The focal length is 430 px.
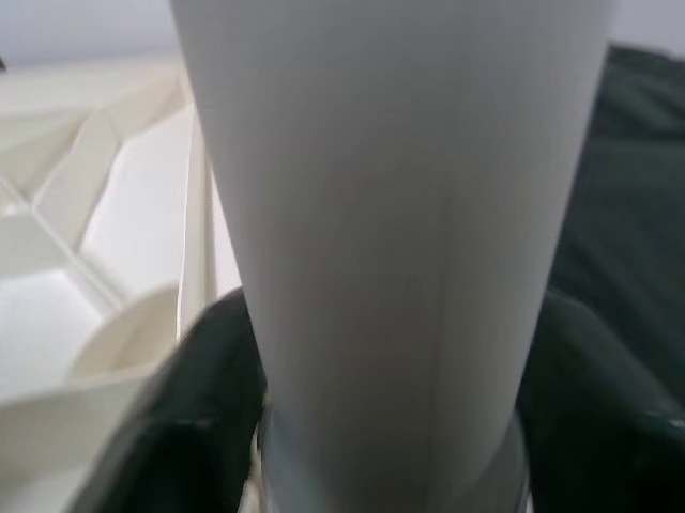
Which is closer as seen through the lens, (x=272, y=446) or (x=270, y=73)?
(x=270, y=73)

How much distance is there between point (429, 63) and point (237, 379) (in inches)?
1.90

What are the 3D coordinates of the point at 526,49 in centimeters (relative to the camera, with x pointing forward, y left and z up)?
(4.4, -1.9, 2.1)

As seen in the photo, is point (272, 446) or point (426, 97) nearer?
point (426, 97)

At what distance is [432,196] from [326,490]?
46mm

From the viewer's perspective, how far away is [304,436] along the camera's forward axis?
0.06 m

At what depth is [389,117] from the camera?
0.05 m

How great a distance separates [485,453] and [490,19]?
0.06 meters

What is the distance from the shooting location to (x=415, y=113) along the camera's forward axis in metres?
0.05

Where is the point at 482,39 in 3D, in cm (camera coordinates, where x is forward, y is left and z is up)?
(4.3, -1.4, 2.1)

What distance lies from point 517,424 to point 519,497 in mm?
11

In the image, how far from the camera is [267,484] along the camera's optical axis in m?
0.07

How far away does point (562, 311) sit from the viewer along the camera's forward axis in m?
0.07

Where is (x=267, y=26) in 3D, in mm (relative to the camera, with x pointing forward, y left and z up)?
(45, 8, 24)

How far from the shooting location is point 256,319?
6.1cm

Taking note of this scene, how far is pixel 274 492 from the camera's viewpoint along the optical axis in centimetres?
7.2

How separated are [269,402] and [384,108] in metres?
0.05

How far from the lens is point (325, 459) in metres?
0.06

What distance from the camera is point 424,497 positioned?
0.06 metres
